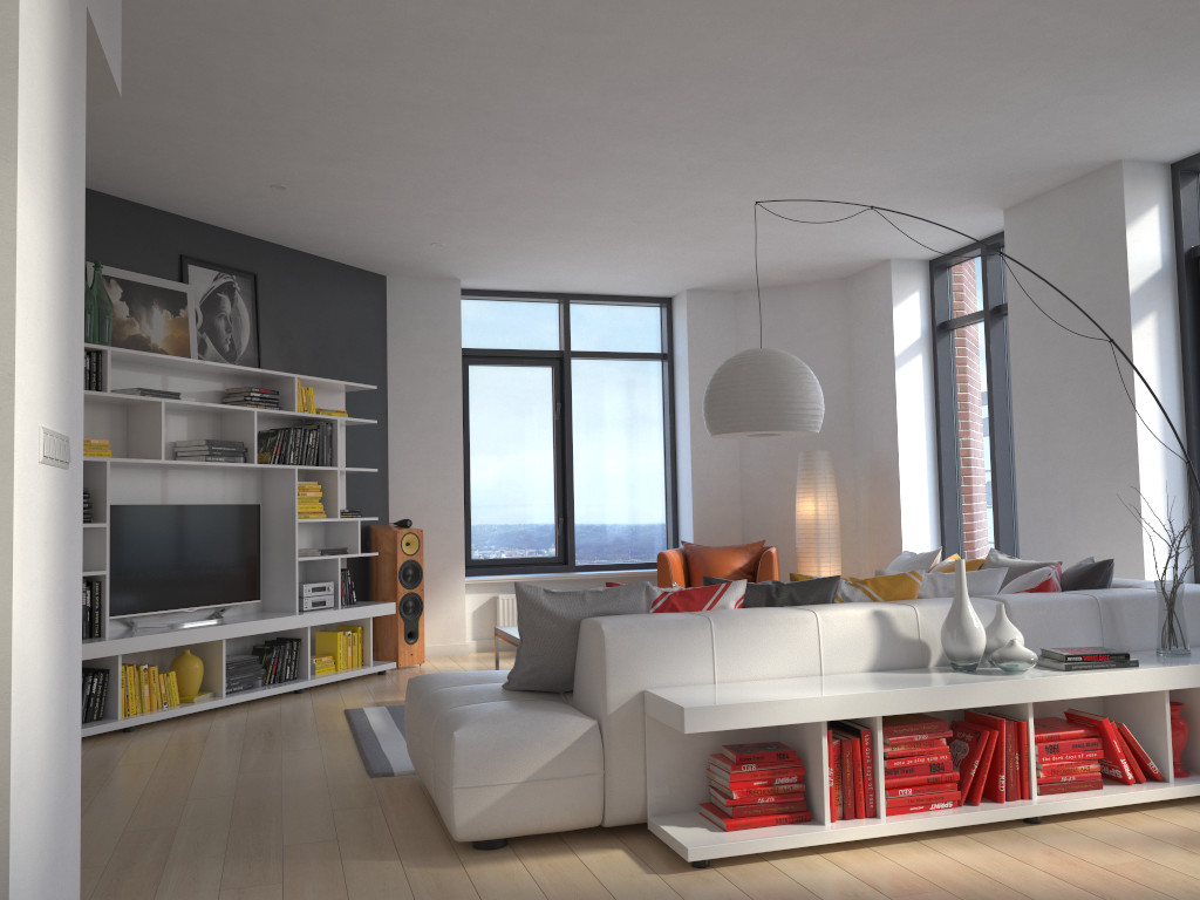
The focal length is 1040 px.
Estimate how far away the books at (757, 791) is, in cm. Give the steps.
Edge pixels: (711, 789), (804, 789)
True size ≈ 31.1 cm
Size in the image = 804 − 711 = 93 px
Distance = focal length × true size / size in the image = 1040 × 31.1 / 93 = 347.8 cm
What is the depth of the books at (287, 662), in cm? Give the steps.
Edge pixels: (289, 637), (288, 680)
True size ≈ 27.7 cm
Size in the image = √((289 − 288)² + (680 − 637)²) = 43 px
Distance = focal length × true size / size in the image = 1040 × 27.7 / 43 = 670.0 cm
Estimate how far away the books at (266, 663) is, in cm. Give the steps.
Edge pixels: (258, 645), (272, 683)
True size ≈ 25.7 cm
Size in the image = √((272 − 258)² + (683 − 645)²) = 40 px
Distance = focal length × true size / size in the image = 1040 × 25.7 / 40 = 668.2 cm
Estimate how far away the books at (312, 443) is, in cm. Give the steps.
Edge pixels: (320, 421), (320, 466)
True size ≈ 30.8 cm
Size in the image = 466 − 421 = 45 px
Distance = focal length × true size / size in the image = 1040 × 30.8 / 45 = 711.8 cm
